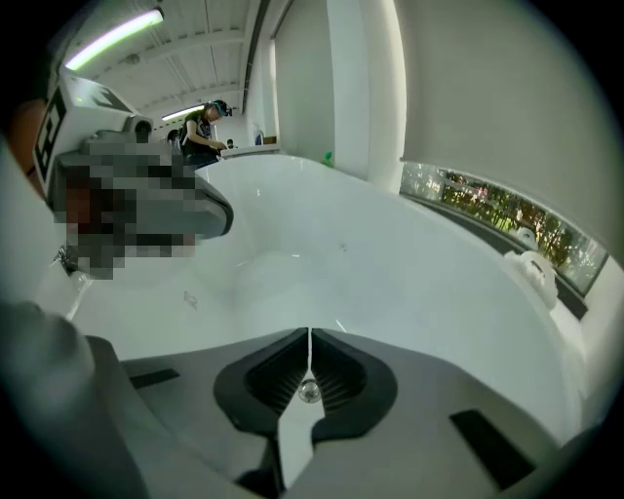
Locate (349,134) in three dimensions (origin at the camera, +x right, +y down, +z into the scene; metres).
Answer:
(0.126, -0.414, 0.420)

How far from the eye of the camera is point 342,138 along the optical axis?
0.46m

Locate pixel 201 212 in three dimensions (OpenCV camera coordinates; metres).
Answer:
(-0.134, -0.049, 0.149)

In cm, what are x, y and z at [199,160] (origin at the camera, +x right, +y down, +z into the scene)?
(-115.6, -95.1, 113.1)

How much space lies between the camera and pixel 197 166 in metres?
1.14

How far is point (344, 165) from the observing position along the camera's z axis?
19.72 inches

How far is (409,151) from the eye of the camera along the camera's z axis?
1.239 feet

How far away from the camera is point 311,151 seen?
3.299 feet

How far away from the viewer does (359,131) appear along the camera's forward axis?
14.97 inches

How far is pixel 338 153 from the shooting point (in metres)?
0.51

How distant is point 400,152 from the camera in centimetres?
42.0

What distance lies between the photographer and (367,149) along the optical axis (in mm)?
382
